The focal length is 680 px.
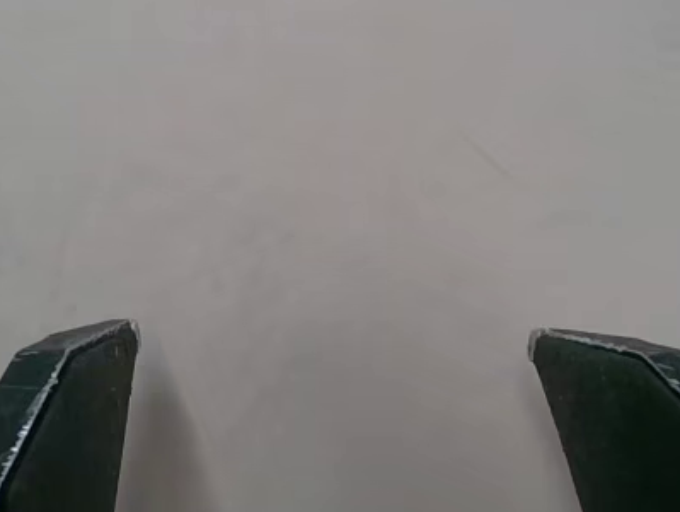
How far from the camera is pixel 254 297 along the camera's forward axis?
124 mm

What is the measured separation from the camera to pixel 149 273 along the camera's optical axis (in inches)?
4.90

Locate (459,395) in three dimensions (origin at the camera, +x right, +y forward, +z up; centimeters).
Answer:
(2.0, 11.5, -2.3)

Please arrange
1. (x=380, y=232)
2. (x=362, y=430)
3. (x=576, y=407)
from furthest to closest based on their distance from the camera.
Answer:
(x=380, y=232) → (x=362, y=430) → (x=576, y=407)

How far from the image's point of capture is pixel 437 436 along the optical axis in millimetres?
110

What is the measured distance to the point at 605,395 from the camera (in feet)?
0.27

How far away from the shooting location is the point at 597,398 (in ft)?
0.28

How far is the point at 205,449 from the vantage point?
10.7 centimetres

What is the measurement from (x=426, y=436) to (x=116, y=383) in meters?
0.05

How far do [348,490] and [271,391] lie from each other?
0.02 metres

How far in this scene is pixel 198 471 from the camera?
0.10 meters

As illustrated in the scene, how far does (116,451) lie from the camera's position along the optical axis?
85 millimetres

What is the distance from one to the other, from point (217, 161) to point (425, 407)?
65 millimetres

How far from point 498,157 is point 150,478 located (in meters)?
0.10

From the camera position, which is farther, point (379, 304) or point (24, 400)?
point (379, 304)

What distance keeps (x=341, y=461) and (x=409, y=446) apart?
0.01m

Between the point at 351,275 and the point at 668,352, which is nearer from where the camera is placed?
the point at 668,352

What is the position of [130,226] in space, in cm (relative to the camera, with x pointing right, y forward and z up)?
(-4.0, 12.9, 0.6)

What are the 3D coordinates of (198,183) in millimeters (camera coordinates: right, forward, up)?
(-29, 137, 15)

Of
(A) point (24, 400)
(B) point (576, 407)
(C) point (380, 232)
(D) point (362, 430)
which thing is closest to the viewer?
(A) point (24, 400)

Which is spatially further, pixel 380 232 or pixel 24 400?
pixel 380 232

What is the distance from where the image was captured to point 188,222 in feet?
0.43

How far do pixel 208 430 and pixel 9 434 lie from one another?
5.1cm
